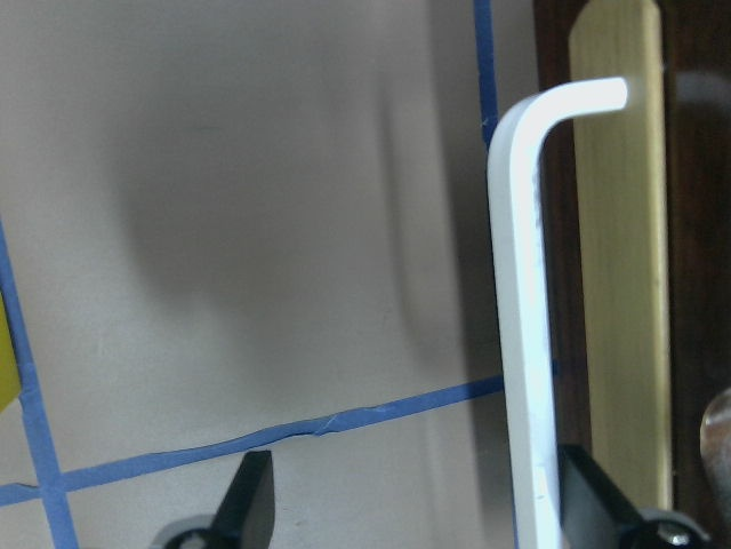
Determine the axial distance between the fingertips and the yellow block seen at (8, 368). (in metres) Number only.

0.069

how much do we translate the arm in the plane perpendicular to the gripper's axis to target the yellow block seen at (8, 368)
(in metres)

left by 0.169 and up by 0.010

